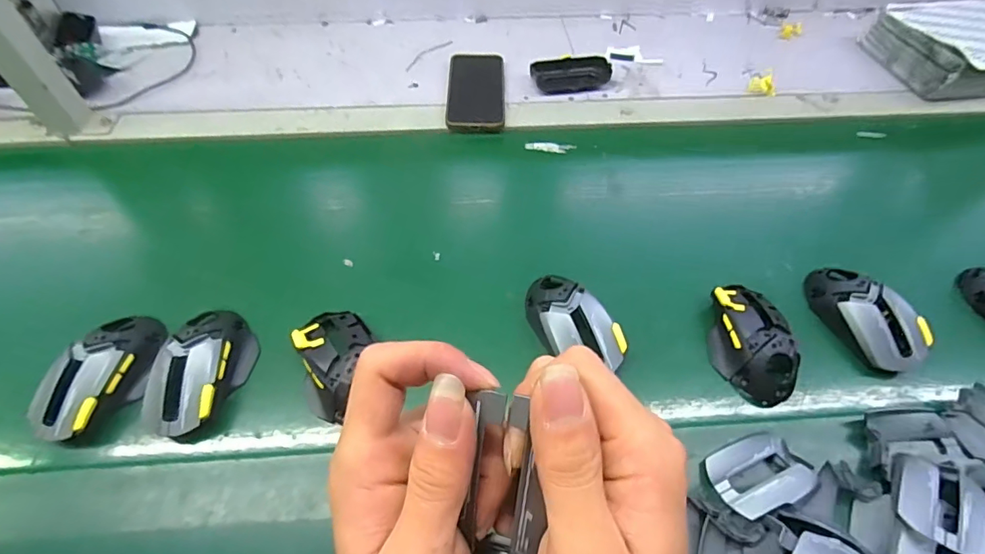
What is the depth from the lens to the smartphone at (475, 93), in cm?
68.1
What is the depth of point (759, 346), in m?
0.45
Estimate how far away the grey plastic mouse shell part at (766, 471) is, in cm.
38.9
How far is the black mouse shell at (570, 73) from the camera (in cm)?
69.6
